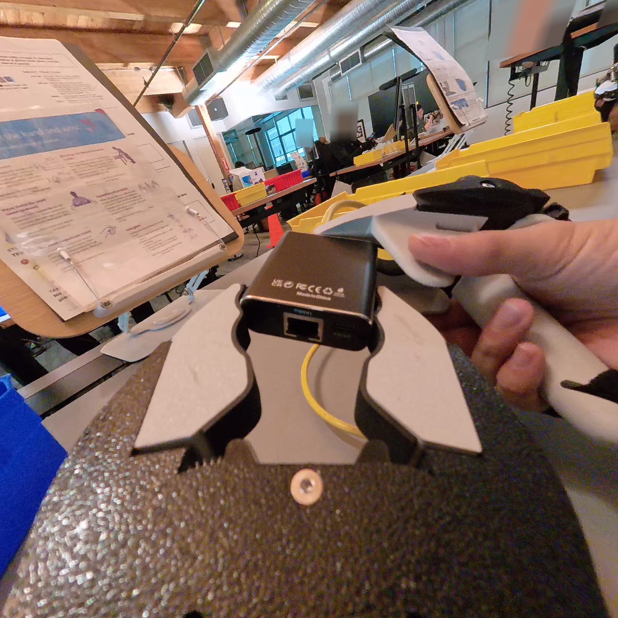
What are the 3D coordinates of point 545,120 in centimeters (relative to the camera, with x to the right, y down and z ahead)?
(98.6, -78.6, 108.3)

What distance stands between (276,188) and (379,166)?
1731 mm

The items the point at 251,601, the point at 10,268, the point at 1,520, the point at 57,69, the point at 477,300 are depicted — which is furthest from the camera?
the point at 57,69

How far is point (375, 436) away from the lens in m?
0.072

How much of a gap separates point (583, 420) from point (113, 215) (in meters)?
0.518

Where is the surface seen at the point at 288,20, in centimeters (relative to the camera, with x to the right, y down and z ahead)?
(-27.6, -389.6, 349.7)

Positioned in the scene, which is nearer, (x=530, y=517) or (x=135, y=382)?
(x=530, y=517)

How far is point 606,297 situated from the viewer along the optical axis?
10.6cm

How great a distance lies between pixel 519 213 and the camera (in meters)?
0.137

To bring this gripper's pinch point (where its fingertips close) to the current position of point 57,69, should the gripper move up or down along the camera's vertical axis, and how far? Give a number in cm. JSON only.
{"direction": "up", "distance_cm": 37.8}

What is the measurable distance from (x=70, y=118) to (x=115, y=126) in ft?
0.184

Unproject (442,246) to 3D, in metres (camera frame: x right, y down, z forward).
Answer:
(0.059, -0.027, 0.114)

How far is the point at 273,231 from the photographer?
362.3cm

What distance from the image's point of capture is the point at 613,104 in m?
0.667

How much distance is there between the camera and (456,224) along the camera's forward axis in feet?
0.452

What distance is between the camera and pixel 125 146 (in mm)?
426

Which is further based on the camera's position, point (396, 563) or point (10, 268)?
point (10, 268)

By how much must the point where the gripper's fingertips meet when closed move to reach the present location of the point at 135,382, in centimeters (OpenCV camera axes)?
(-4.9, 3.2, -6.9)

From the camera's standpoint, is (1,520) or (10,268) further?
(10,268)

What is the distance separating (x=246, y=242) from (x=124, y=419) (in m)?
4.960

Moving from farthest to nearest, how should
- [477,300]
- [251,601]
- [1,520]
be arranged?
[1,520]
[477,300]
[251,601]

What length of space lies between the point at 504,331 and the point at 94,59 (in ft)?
20.532

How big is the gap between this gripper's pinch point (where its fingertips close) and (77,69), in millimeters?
630

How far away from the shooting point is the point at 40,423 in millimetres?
242

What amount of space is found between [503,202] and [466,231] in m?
0.020

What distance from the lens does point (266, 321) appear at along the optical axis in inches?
4.18

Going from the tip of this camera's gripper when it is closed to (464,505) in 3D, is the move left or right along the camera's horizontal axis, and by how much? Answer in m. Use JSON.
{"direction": "right", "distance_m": 0.028}
